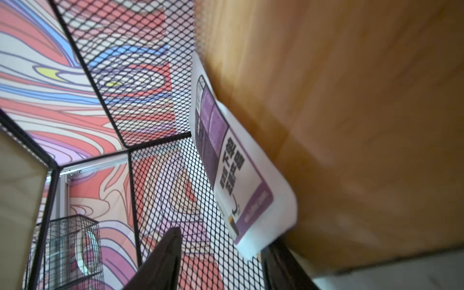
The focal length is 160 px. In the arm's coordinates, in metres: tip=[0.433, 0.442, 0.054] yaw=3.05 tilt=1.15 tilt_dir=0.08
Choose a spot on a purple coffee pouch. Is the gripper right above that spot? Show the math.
Purple coffee pouch: pixel (233, 160)
Going straight down, the gripper lands at: (247, 226)
Error right in the picture ≈ -0.023 m
Error up in the picture ≈ 0.032 m
Picture right, in the arm's axes = (cos(yaw), sin(yaw)) = (cos(3.05), sin(3.05)) = (-0.996, 0.091)
Picture up, in the arm's axes = (-sin(yaw), cos(yaw)) = (-0.091, -0.996)
Move = error right × picture right + error up × picture up = -0.023 × (-0.996, 0.091) + 0.032 × (-0.091, -0.996) = (0.020, -0.034) m
New position = tip + move = (0.433, 0.442) + (0.020, -0.034) = (0.453, 0.408) m
Length of the move = √(0.020² + (-0.034)²) = 0.039 m
Lined up (within 0.02 m)? 0.039 ≥ 0.02, so no
